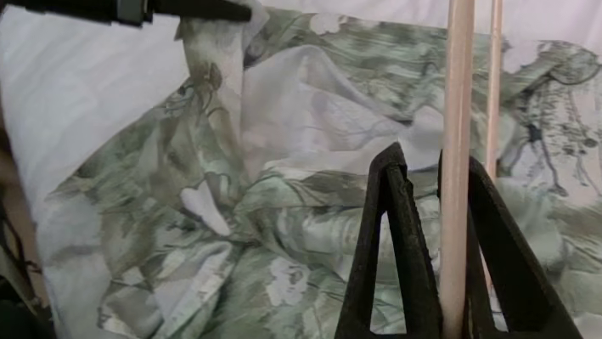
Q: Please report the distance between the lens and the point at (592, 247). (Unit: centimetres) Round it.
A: It's 27 cm away.
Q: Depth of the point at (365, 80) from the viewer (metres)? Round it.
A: It's 0.44 m away.
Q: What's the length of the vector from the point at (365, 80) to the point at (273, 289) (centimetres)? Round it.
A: Approximately 18 cm.
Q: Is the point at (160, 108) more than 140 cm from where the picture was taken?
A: no
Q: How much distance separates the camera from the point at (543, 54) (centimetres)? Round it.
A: It's roughly 37 cm from the lens.
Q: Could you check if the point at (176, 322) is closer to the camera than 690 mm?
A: yes
